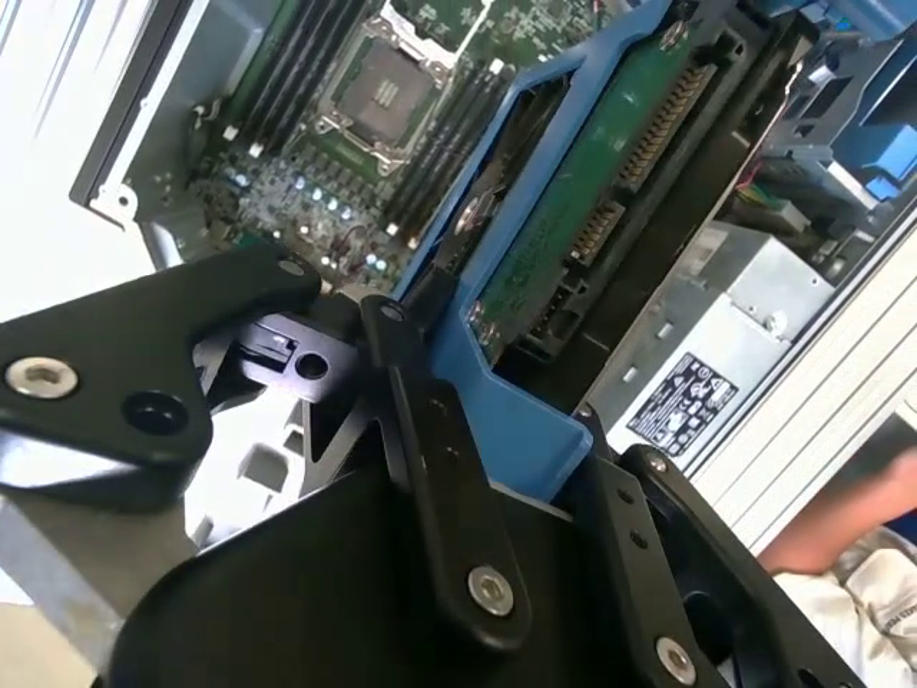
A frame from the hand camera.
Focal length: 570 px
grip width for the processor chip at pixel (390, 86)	6.0 cm
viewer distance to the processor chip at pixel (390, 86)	43.2 cm
